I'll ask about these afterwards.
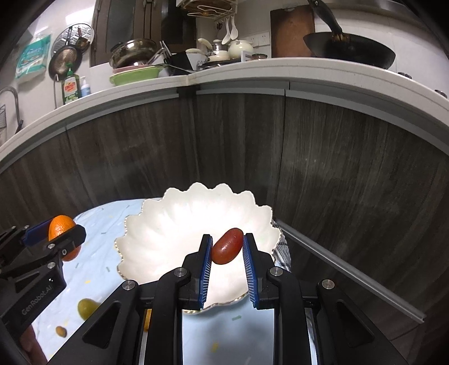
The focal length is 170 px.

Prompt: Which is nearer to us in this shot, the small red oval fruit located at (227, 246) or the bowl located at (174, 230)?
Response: the small red oval fruit

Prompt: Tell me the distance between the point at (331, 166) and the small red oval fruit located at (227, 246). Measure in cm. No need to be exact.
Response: roughly 27 cm

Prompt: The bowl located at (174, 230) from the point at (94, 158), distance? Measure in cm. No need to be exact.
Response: roughly 36 cm

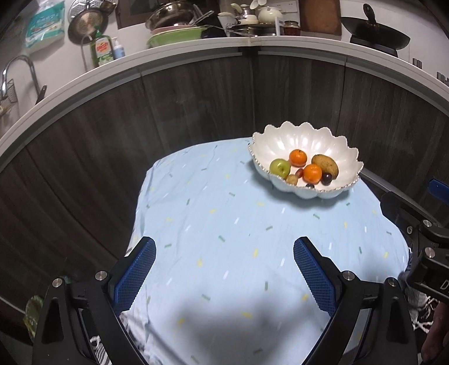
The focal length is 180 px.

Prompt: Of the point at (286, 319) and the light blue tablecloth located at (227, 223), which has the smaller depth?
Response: the point at (286, 319)

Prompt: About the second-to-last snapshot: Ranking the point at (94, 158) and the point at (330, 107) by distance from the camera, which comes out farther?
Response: the point at (94, 158)

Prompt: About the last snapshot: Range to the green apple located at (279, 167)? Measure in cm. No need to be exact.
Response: roughly 38 cm

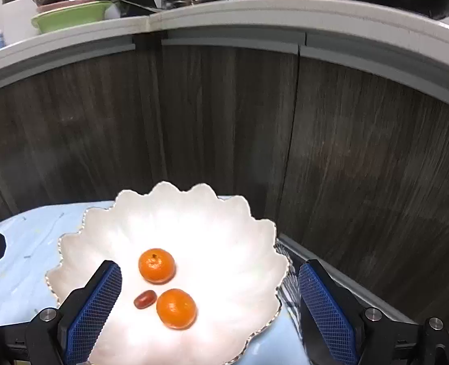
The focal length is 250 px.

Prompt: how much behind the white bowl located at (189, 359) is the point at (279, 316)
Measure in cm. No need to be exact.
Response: roughly 6 cm

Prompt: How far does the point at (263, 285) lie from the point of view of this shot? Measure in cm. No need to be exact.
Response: roughly 27 cm

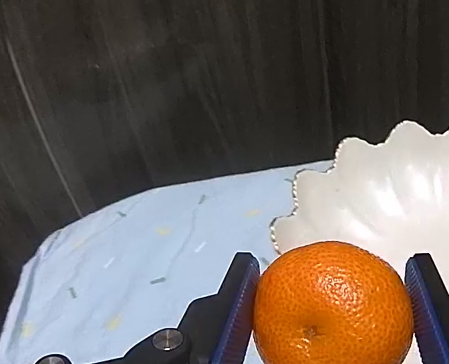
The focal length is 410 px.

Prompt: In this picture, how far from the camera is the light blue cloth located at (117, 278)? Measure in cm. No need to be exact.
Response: roughly 38 cm

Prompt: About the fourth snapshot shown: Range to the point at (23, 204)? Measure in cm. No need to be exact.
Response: roughly 47 cm

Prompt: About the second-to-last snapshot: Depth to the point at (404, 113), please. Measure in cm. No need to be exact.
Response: roughly 22 cm

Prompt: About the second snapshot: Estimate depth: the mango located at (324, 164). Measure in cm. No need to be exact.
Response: roughly 38 cm

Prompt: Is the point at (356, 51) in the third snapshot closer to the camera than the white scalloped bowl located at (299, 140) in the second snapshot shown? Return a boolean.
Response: true

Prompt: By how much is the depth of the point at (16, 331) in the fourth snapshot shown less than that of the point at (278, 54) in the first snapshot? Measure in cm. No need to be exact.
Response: 34 cm

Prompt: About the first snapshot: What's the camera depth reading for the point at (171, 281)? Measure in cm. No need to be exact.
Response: roughly 7 cm

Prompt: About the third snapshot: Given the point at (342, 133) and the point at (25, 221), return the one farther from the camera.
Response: the point at (25, 221)

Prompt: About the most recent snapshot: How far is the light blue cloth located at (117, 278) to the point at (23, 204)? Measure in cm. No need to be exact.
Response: roughly 18 cm

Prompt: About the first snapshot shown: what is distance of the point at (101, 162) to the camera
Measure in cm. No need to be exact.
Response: roughly 44 cm

